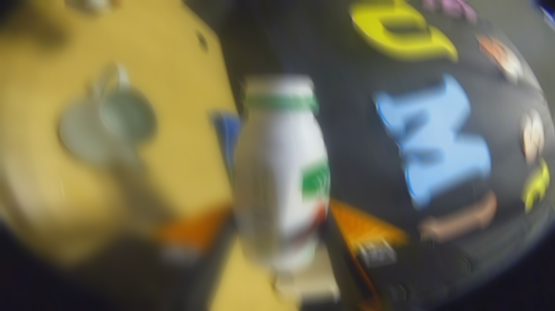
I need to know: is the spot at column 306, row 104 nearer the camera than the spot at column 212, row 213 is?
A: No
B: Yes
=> B
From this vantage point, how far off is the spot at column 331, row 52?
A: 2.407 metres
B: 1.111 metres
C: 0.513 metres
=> C
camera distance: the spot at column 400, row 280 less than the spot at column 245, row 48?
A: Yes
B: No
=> A
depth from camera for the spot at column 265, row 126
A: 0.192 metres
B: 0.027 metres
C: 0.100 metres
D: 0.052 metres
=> C
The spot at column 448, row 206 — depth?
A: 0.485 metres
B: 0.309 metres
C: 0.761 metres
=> A
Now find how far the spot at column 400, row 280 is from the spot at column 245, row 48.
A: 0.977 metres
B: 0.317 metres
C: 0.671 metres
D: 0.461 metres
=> C
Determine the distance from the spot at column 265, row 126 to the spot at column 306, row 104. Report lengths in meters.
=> 0.023 metres
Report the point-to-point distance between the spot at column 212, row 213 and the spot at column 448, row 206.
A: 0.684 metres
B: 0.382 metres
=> A
